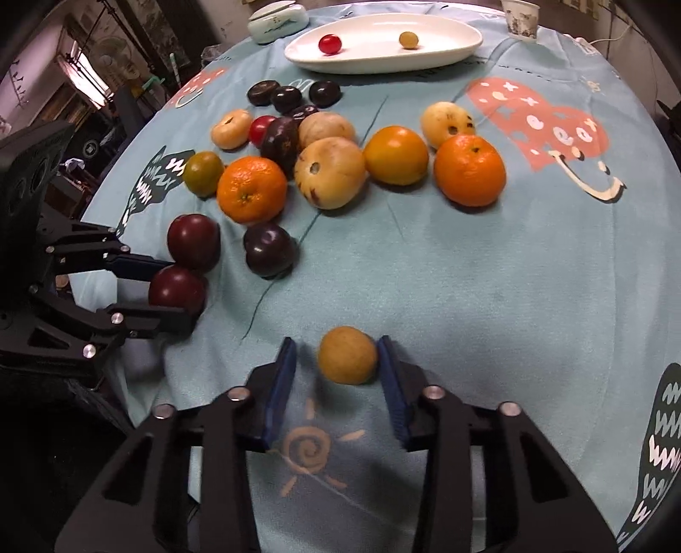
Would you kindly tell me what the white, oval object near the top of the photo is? A plate
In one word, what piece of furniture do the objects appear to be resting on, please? Table
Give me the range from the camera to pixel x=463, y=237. As far as I can tell, pixel x=463, y=237 is 13.4 centimeters from the camera.
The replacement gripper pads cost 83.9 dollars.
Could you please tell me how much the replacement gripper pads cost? 83.9 dollars
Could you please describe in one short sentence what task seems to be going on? Robot grippers seem to be picking up and sorting small fruits.
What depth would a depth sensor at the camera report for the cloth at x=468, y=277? The z-distance from the camera to the cloth at x=468, y=277 is 12.5 centimeters.
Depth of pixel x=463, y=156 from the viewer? The distance between the lens and pixel x=463, y=156 is 11.8 centimeters.
